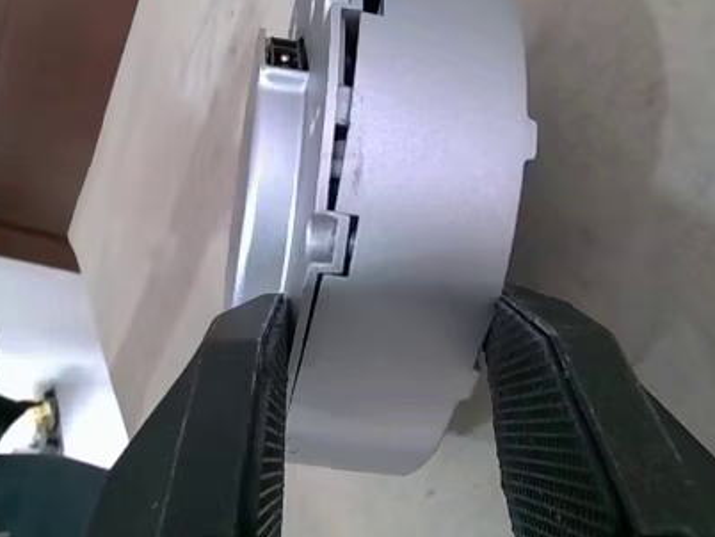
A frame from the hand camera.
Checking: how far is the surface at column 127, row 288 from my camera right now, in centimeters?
Approximately 45.8 centimeters.
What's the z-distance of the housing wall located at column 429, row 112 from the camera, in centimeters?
It's roughly 9.1 centimeters from the lens.
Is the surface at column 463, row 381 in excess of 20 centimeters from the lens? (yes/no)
no
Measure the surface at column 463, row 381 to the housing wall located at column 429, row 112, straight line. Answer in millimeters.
My estimate is 38 millimeters.
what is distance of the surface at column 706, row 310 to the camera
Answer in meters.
The camera is 0.098 meters from the surface at column 706, row 310.
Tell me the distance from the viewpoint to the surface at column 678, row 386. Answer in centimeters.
Estimated at 10.0 centimeters.
